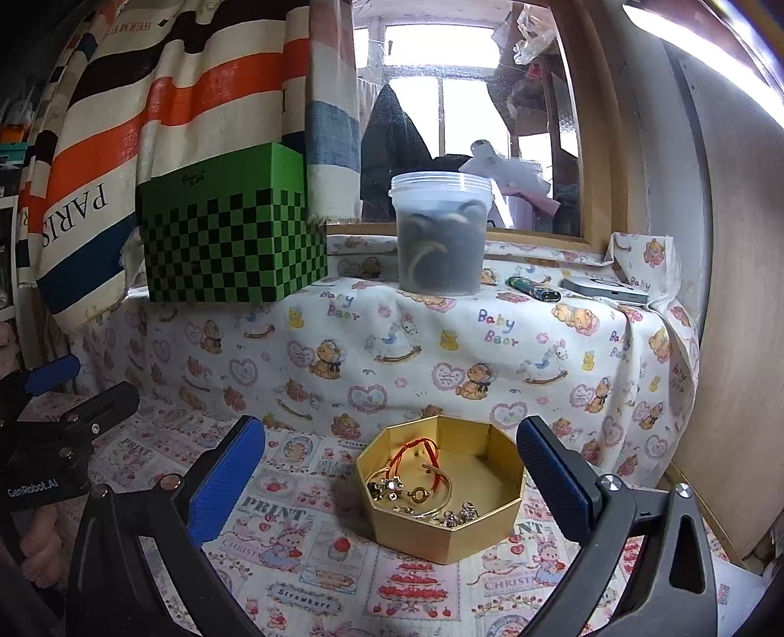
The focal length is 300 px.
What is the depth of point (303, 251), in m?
0.272
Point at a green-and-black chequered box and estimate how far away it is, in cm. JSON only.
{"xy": [231, 240], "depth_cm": 21.6}
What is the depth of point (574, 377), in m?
0.228
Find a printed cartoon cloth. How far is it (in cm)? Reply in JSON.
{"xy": [314, 554], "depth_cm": 15.0}
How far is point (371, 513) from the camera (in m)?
0.161
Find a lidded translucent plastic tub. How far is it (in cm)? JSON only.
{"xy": [441, 235], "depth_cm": 23.5}
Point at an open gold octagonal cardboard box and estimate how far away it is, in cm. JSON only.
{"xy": [444, 495], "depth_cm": 20.5}
